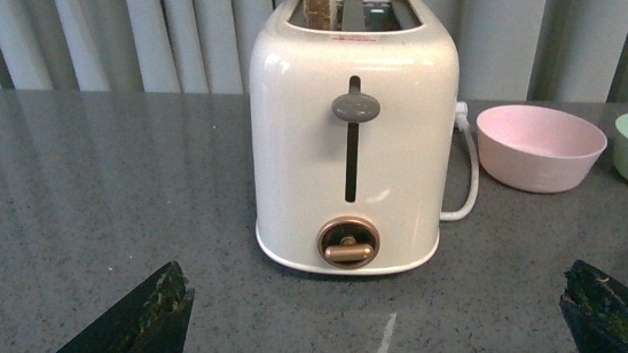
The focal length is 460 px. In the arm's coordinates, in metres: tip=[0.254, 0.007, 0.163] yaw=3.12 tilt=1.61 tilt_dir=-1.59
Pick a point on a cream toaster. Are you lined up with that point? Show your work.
Cream toaster: at (354, 136)
Going straight down, the gripper lands: below the image
Error right in the image ≈ 0.009 m
Error up in the image ≈ 0.151 m
Image right, in the arm's axes = (cos(yaw), sin(yaw)) = (cos(3.12), sin(3.12)) = (-1.000, 0.022)
Image up, in the arm's axes = (-sin(yaw), cos(yaw)) = (-0.022, -1.000)
Move = error right × image right + error up × image up = 0.009 × (-1.000, 0.022) + 0.151 × (-0.022, -1.000) = (-0.012, -0.151) m
Goal = tip + move = (0.254, 0.007) + (-0.012, -0.151) = (0.242, -0.144) m
Length of the move = √((-0.012)² + (-0.151)²) = 0.151 m
Lined up (within 0.02 m)? 0.151 ≥ 0.02, so no
